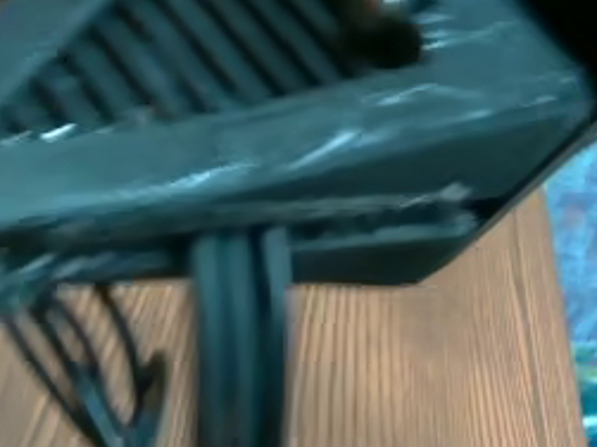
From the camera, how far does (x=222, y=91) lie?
9.6 centimetres

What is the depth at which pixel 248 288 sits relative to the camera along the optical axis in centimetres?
9.4

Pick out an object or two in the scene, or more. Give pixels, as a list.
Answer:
- cables (234, 376)

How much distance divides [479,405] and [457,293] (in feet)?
0.36

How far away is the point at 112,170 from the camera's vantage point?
0.267 ft

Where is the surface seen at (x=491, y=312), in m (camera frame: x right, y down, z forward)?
(0.168, 0.080, 0.704)

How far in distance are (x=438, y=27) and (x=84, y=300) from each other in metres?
0.45

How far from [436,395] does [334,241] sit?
53.4 centimetres

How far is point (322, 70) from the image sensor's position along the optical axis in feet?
0.33

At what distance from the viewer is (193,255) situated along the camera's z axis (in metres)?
0.09

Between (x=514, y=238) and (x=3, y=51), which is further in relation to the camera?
(x=514, y=238)

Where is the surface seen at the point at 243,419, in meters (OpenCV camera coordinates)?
(-0.007, 0.024, 0.095)

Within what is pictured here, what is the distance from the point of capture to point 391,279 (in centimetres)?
12.0

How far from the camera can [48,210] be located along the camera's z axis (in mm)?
78

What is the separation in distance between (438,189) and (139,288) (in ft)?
1.52

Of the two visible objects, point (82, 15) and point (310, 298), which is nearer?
point (82, 15)

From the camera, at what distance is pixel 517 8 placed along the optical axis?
0.10 metres
